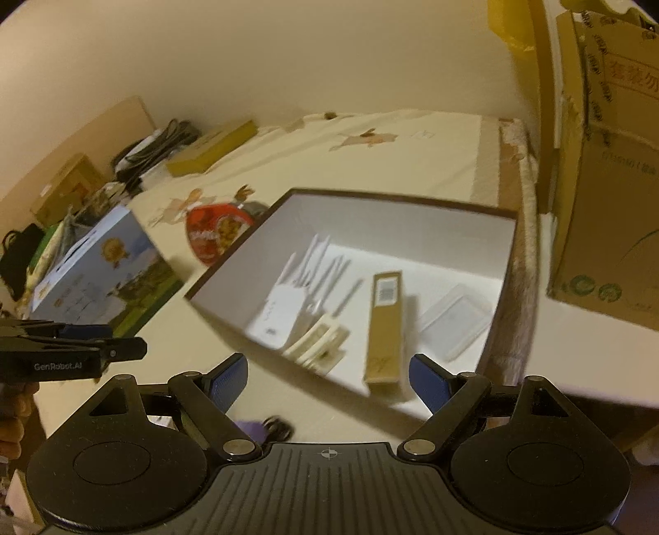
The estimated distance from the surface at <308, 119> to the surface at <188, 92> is 30.4 inches.
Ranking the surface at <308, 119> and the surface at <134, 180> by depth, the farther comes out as the surface at <134, 180>.
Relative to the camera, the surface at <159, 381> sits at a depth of 17.3 inches.
